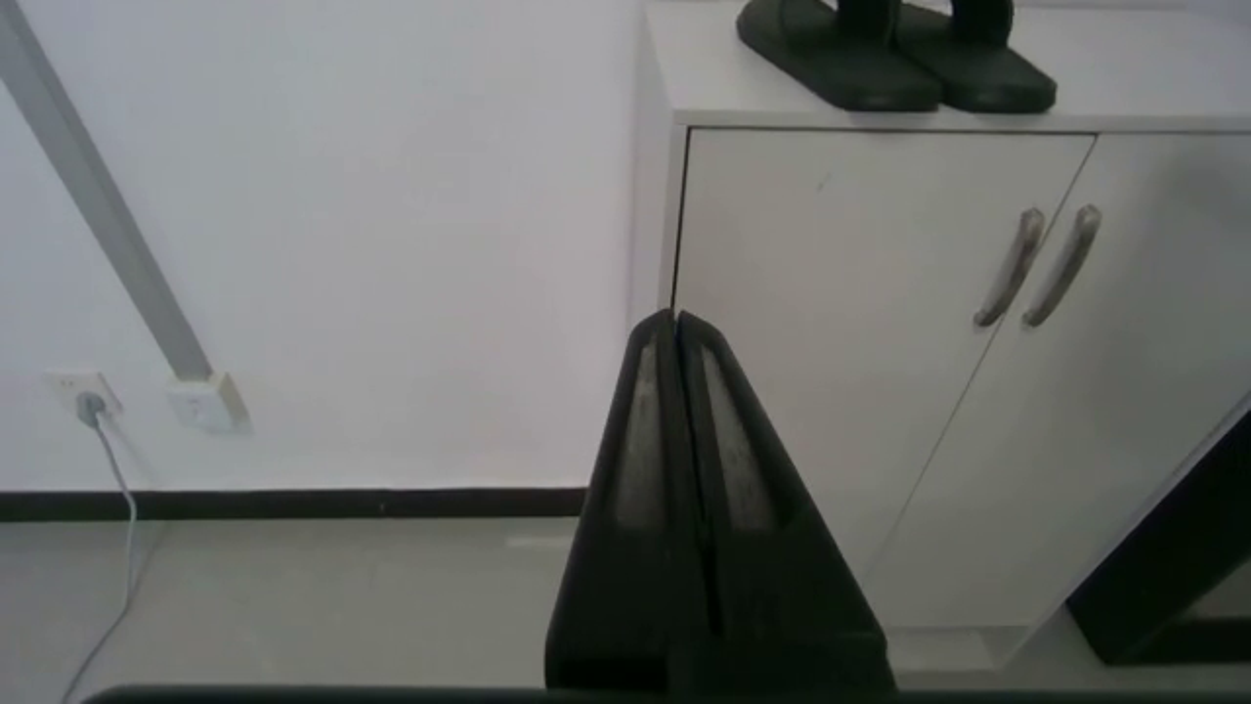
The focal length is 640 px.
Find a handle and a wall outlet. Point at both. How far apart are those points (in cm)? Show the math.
Handle: at (1027, 243), depth ≈ 37.4 cm
Wall outlet: at (206, 401), depth ≈ 72.9 cm
Offset in the image plane ≈ 72.8 cm
Depth offset = 72.9 - 37.4 = 35.5 cm
Total distance = sqrt(offset in the image plane^2 + depth offset^2) = sqrt(72.8^2 + 35.5^2) = 81.0 cm
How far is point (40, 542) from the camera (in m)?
0.853
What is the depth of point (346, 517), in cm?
89.0
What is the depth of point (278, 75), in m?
0.545
